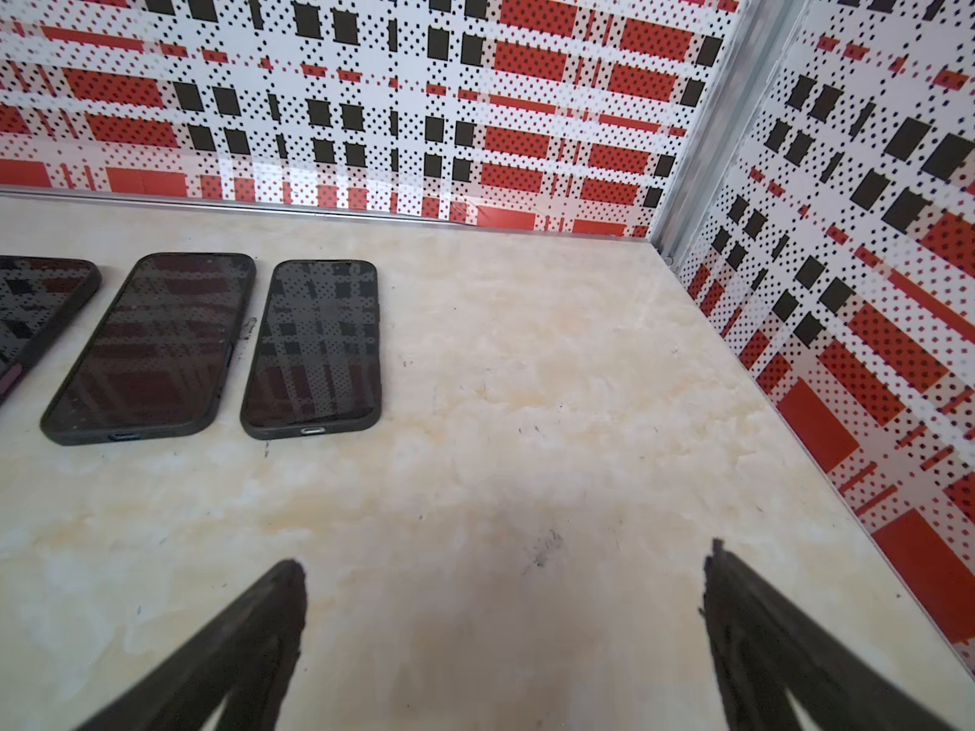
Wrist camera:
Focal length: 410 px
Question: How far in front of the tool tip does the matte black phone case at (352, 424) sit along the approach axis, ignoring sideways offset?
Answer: around 13 centimeters

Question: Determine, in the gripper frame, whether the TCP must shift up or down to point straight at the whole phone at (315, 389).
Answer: down

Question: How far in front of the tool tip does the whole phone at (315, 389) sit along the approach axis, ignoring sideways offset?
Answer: around 15 centimeters

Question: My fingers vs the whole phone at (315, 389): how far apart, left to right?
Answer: left 11 centimeters

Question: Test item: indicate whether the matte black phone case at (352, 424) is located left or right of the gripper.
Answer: left

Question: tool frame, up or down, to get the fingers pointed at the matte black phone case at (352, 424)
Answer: down

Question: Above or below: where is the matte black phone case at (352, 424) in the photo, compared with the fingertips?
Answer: above

